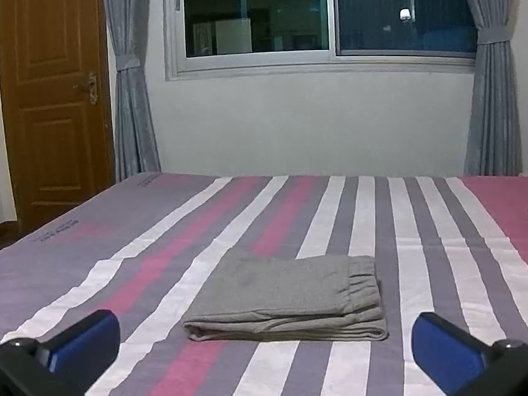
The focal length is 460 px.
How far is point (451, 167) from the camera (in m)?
2.20
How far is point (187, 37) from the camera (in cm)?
228.8
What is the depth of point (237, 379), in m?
0.54
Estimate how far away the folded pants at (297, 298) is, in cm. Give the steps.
Physical size: about 29.4 cm
Opposite edges: (194, 299), (381, 298)
Size in pixels = sqrt((381 - 194)^2 + (299 - 298)^2) = 187 px
Distance = focal length * physical size / size in pixels = 460 * 29.4 / 187 = 72.3 cm
